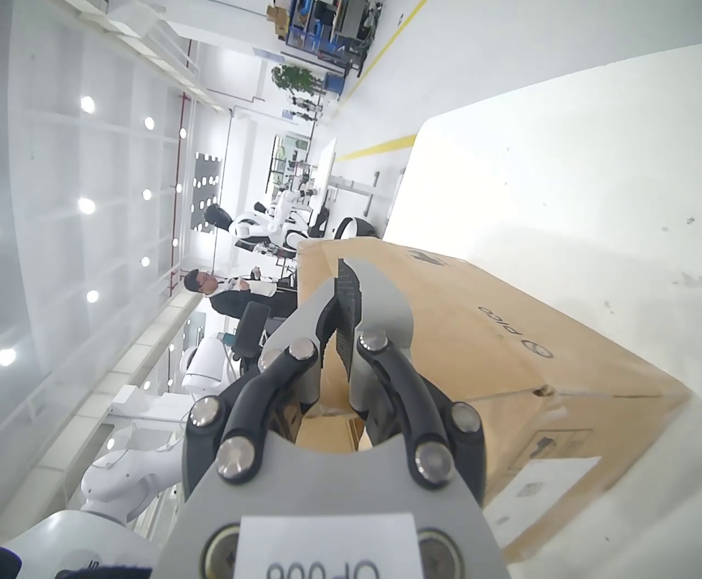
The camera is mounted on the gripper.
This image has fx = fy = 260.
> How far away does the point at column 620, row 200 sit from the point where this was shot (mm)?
It's 218 mm away.
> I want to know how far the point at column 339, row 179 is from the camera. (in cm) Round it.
About 209 cm.
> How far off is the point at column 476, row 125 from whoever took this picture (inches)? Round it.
18 in or so.
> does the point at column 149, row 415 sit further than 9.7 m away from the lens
No.
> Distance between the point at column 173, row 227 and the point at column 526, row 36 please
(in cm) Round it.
I get 841 cm.
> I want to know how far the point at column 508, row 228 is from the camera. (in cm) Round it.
Maybe 35 cm.
